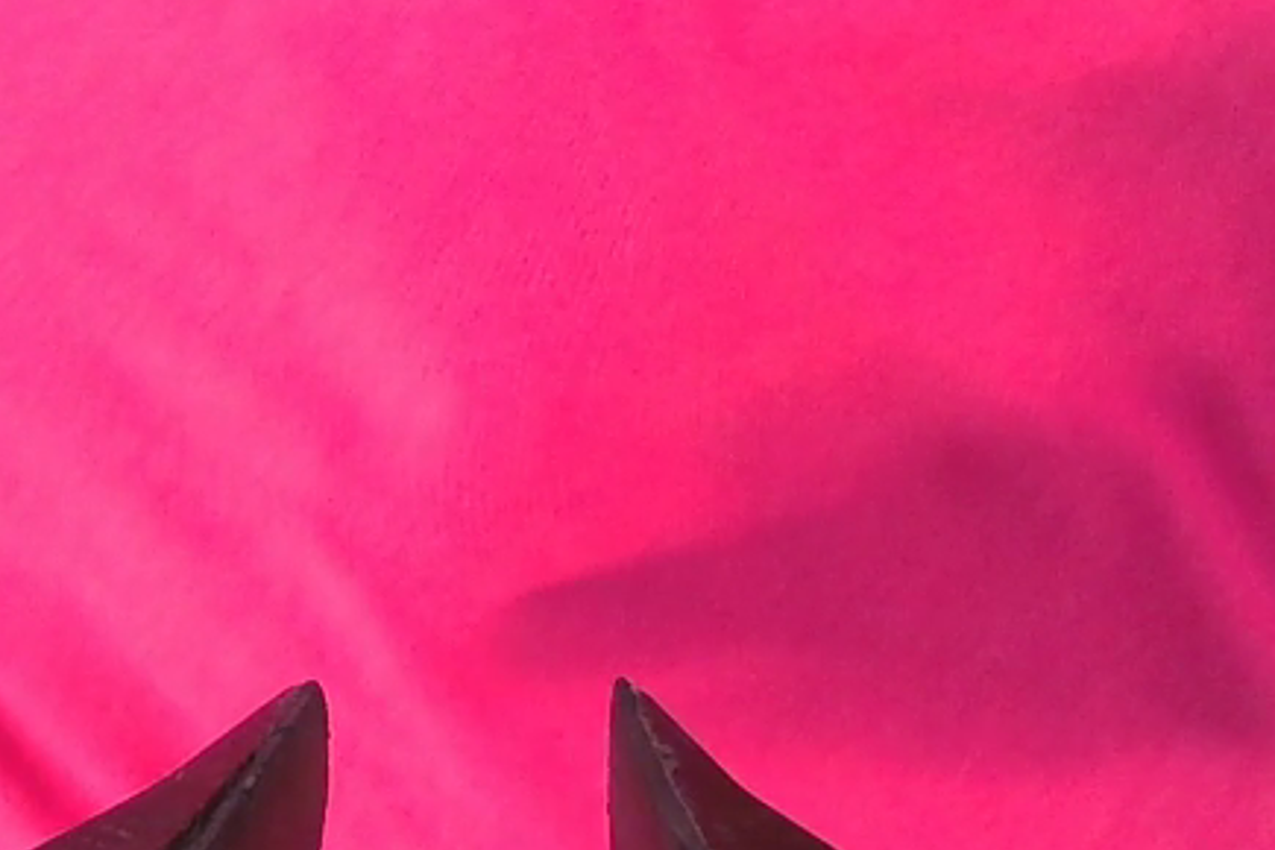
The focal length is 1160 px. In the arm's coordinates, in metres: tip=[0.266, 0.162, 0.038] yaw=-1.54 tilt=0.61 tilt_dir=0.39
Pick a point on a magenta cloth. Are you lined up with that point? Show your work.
Magenta cloth: at (842, 309)
Spot straight below the gripper: (514, 642)
Offset right in the image ≈ 0.044 m
Offset up in the image ≈ 0.050 m
Image right, in the arm's axes = (cos(yaw), sin(yaw)) = (cos(-1.54), sin(-1.54)) = (0.031, -1.000)
Image up, in the arm's axes = (-sin(yaw), cos(yaw)) = (1.000, 0.031)
Move = offset right × image right + offset up × image up = 0.044 × (0.031, -1.000) + 0.050 × (1.000, 0.031) = (0.051, -0.042) m
Goal = tip + move = (0.266, 0.162) + (0.051, -0.042) = (0.317, 0.120) m
Length of the move = √(0.051² + (-0.042)²) = 0.066 m
Lined up (within 0.02 m)? 0.066 ≥ 0.02, so no
